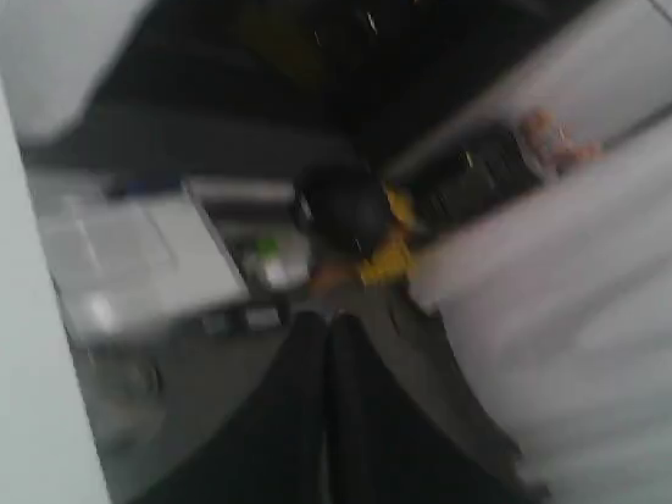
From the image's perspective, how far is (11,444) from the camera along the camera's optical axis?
13.65 inches

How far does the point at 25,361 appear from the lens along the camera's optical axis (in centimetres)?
37.8

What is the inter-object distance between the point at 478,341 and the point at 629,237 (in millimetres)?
244

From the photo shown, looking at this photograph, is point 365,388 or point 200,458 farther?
point 365,388

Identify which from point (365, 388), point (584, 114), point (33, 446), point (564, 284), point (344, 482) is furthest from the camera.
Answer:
point (584, 114)

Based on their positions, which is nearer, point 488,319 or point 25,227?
point 25,227

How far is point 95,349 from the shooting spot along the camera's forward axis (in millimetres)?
429

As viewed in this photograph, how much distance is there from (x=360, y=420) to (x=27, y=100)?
0.57 metres

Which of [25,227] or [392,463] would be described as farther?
[25,227]

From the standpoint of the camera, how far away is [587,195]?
75.3cm

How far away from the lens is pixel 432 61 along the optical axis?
968 millimetres

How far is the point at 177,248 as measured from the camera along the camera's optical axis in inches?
21.74

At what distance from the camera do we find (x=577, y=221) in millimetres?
762

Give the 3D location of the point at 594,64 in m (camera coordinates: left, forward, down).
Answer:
(-0.390, 0.895, -0.284)

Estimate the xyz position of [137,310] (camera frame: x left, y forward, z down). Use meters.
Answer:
(0.158, 0.486, 0.046)

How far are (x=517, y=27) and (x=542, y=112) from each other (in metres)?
0.16

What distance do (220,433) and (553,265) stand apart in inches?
30.53

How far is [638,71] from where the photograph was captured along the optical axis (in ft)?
2.95

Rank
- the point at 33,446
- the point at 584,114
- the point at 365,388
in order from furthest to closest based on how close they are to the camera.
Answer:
the point at 584,114 → the point at 33,446 → the point at 365,388

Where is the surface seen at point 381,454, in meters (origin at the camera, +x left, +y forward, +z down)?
(-0.005, 0.074, 0.024)

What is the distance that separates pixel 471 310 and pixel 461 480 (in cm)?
82.4

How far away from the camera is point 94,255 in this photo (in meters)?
0.47

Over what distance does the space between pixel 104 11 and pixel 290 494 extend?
556 millimetres
